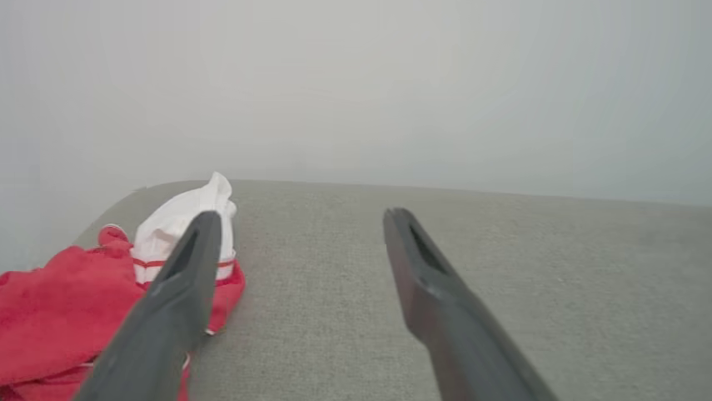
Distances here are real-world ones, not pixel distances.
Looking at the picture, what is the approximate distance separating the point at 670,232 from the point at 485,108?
286 millimetres

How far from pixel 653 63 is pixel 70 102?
2.783ft

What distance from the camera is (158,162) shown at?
622 millimetres

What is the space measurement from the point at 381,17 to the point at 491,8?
14.3 cm

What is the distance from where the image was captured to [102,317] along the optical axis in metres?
0.211

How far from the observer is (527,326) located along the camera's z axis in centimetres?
29.2

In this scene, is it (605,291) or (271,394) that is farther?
(605,291)

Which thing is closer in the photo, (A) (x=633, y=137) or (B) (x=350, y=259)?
(B) (x=350, y=259)

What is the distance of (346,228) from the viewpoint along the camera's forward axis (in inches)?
14.94

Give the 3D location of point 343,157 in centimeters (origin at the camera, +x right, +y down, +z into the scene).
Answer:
(-1.9, -6.6, 63.0)

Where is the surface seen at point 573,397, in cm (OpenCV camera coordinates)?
(12.2, 11.1, 25.4)

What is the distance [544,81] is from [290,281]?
1.539 feet

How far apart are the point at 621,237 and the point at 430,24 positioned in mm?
336

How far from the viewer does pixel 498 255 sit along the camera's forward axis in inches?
13.74

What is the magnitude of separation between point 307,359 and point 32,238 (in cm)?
69.8

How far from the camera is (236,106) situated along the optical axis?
0.581 meters

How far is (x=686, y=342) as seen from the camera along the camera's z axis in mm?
283

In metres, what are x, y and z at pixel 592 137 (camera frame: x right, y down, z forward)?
(0.347, -0.095, 0.633)

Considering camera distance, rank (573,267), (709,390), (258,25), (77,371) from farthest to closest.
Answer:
(258,25)
(573,267)
(709,390)
(77,371)

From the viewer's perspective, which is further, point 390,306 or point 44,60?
point 44,60

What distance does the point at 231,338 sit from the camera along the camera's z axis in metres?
0.278

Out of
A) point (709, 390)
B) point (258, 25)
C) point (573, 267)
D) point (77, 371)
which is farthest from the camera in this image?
point (258, 25)

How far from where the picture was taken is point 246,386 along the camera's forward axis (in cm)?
25.1
